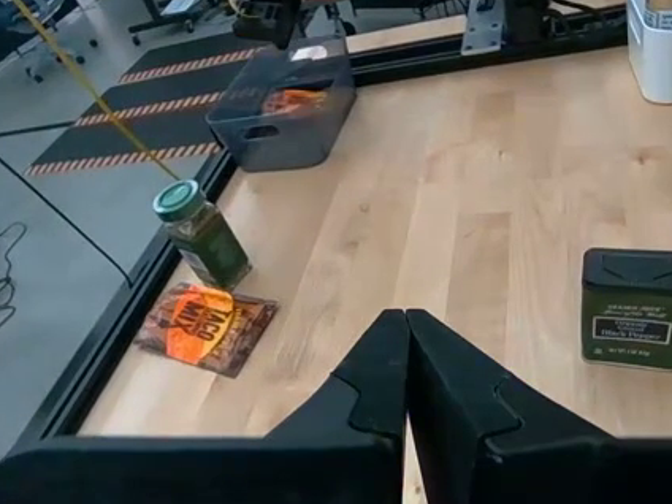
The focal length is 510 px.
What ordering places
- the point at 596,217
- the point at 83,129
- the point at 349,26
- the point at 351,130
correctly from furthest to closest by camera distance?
the point at 83,129
the point at 349,26
the point at 351,130
the point at 596,217

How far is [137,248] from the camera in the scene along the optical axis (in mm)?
2249

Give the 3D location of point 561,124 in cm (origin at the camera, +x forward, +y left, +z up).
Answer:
(53.5, -24.0, 13.5)

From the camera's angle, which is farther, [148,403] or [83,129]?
[83,129]

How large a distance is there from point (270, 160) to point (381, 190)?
0.530 feet

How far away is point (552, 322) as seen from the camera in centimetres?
37.5

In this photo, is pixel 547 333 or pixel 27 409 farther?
pixel 27 409

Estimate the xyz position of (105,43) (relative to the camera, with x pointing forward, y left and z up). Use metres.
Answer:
(4.839, 2.151, 1.949)

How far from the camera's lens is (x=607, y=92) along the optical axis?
550 millimetres

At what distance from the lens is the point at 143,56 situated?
416.6 centimetres

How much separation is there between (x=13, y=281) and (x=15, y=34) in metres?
3.796

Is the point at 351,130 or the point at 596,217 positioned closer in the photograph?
the point at 596,217

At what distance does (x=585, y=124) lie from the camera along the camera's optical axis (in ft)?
1.713

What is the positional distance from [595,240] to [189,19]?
475.4 centimetres

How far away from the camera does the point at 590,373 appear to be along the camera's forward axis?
0.340m

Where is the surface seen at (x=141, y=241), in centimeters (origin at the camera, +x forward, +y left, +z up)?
(226.6, 84.4, 4.5)

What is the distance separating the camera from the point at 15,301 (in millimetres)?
2250

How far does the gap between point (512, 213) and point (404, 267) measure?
11.2 centimetres

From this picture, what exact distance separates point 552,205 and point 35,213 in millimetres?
2964

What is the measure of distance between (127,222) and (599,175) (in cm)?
231.1

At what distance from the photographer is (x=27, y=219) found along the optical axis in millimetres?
2765

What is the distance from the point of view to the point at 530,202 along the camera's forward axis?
470 mm

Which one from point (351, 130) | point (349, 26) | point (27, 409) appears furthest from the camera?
point (349, 26)
